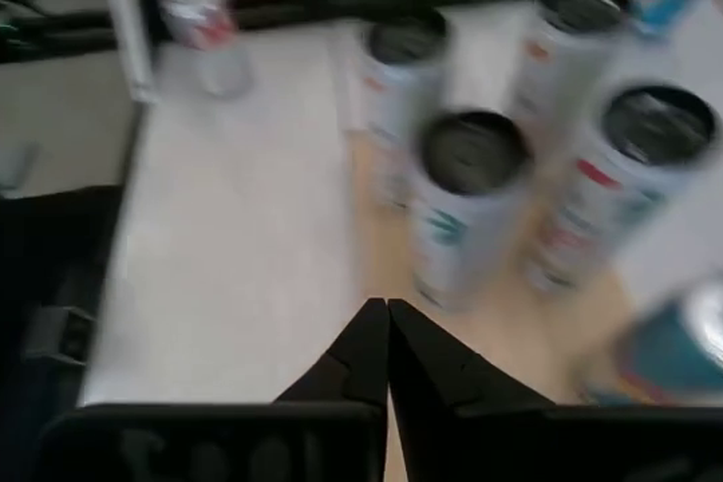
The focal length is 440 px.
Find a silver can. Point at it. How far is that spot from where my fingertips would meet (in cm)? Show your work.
Where the fingertips would meet: pixel (389, 317), depth ≈ 10.9 cm
Silver can: pixel (202, 27), depth ≈ 44.8 cm
Ahead = object depth − fingertip depth = 44.8 − 10.9 = 33.9 cm
Right of the fingertips ≈ -16.1 cm
Down from the fingertips ≈ -24.4 cm
Distance = √(ahead² + right² + down²) = √(33.9² + (-16.1)² + (-24.4)²) = 44.8 cm
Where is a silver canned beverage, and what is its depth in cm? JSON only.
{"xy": [405, 40], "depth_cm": 25.3}
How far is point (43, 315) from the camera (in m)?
0.355
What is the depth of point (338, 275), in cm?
40.6
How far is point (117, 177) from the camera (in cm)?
49.6
